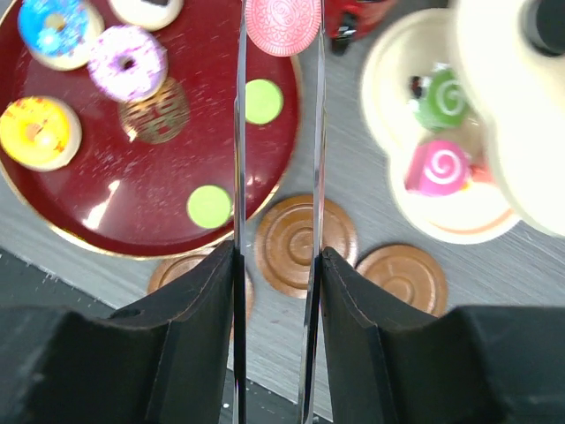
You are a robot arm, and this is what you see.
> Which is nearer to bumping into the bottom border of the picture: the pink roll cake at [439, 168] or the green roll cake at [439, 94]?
The pink roll cake.
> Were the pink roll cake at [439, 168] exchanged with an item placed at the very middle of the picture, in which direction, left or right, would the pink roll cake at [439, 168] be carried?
Left.
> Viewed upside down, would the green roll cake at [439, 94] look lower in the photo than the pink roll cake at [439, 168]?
Yes.
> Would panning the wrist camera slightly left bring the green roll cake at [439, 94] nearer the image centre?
No.
